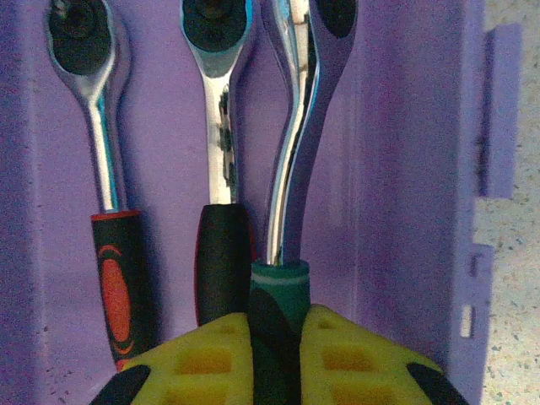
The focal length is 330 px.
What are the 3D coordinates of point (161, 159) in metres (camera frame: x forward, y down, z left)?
(0.136, -0.019, 0.045)

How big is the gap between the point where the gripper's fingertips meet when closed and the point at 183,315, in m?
0.063

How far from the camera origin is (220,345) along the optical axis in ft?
0.231

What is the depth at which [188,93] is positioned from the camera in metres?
0.134

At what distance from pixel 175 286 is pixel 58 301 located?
53mm

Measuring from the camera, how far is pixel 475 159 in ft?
0.207

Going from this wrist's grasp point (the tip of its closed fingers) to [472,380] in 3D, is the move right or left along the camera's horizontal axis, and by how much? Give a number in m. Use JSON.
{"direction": "right", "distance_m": 0.040}

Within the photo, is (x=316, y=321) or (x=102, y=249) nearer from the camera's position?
(x=316, y=321)

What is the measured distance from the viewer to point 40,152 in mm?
139

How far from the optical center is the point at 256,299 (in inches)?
3.20

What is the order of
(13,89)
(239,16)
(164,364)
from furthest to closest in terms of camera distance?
(13,89) → (239,16) → (164,364)

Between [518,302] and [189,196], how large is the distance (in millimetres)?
141

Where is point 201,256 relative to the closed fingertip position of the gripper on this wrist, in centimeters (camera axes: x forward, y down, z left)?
(2.6, -1.7, 2.7)

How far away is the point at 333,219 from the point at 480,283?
0.236ft

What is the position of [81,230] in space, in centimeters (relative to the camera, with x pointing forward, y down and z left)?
(14.0, 1.1, 8.1)

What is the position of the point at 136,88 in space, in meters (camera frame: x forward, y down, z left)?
(0.134, -0.048, 0.055)

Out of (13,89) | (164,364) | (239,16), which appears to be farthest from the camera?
(13,89)

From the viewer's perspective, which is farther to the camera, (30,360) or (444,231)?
(30,360)

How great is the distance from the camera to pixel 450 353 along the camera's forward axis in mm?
67

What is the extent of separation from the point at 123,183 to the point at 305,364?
0.100 meters

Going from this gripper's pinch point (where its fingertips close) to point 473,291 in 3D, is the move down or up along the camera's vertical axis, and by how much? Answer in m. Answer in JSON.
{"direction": "up", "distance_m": 0.018}

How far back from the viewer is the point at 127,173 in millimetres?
137

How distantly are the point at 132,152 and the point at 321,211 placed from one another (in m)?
0.082

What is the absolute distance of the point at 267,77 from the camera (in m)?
0.132

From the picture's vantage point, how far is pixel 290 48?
0.239ft

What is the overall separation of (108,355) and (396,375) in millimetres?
131

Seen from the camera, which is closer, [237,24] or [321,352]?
[321,352]
